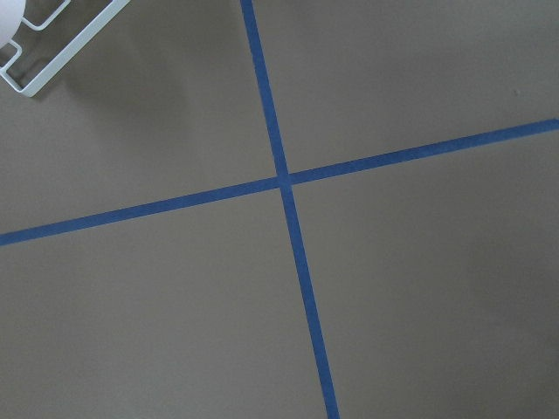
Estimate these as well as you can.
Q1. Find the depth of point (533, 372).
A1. 33.7 cm

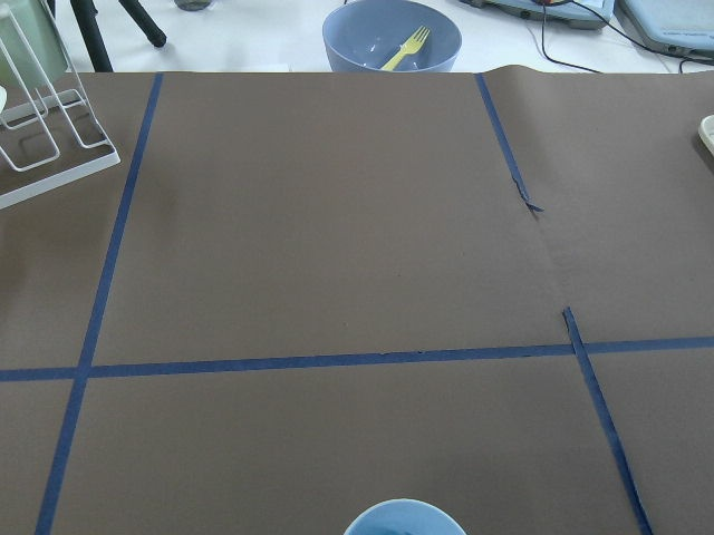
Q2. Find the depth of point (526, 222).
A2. 51.8 cm

